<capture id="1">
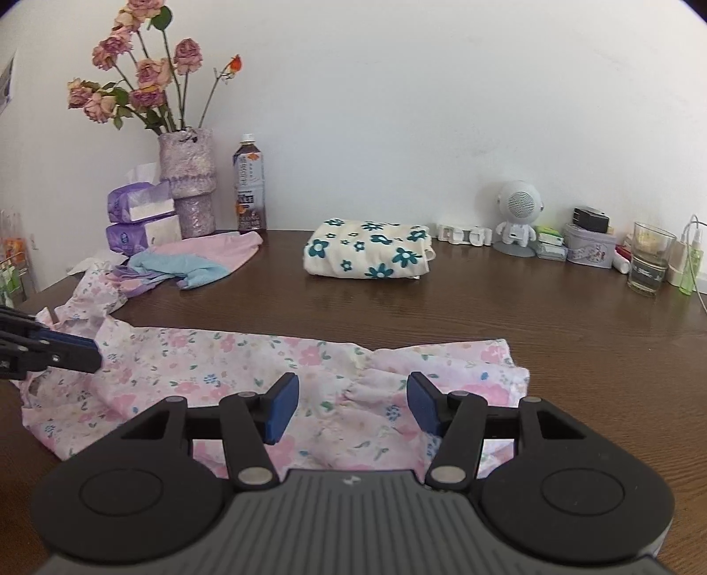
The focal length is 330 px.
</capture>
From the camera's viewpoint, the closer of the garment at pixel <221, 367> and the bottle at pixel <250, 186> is the garment.
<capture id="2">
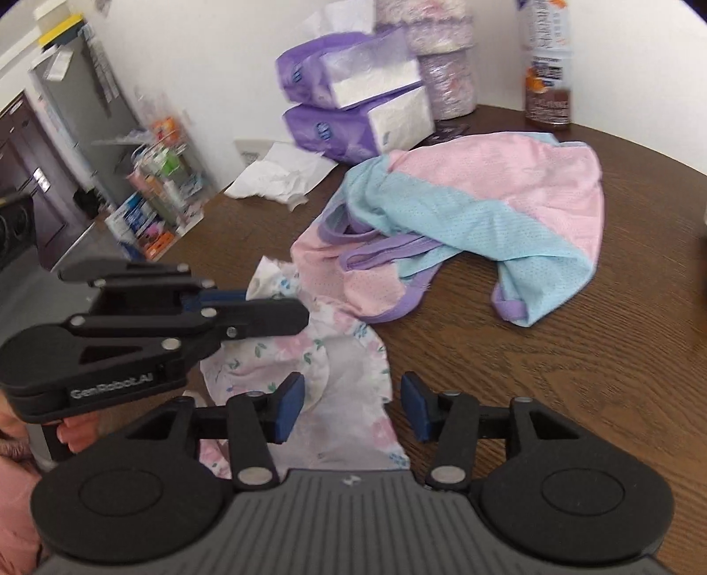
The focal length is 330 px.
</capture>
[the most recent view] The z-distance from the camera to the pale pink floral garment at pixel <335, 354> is sixteen centimetres.
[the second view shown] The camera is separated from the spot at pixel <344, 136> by thirty centimetres.
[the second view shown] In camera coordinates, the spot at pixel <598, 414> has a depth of thirteen centimetres.
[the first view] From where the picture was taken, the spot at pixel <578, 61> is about forty centimetres away.
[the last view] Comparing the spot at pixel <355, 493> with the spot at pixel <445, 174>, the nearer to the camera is the spot at pixel <355, 493>.
